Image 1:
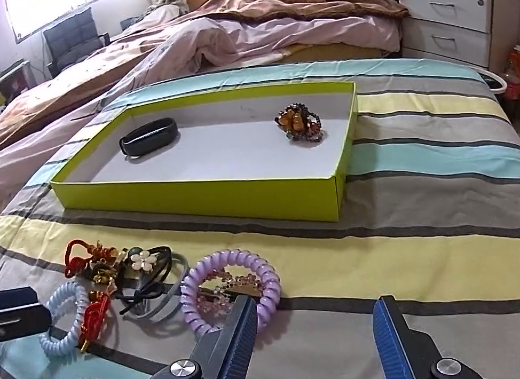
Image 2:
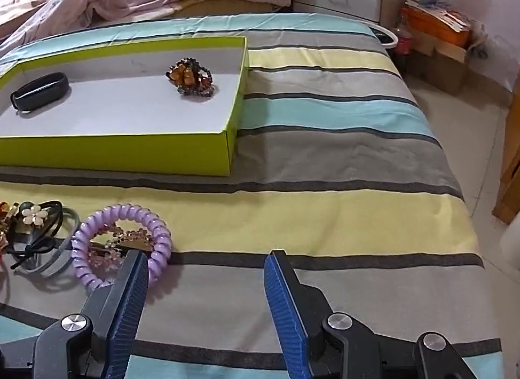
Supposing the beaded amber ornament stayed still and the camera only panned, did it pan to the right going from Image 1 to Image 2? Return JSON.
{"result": "yes"}
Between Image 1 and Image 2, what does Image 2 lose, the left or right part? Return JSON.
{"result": "left"}
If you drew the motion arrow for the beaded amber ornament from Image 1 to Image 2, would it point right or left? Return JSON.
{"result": "left"}
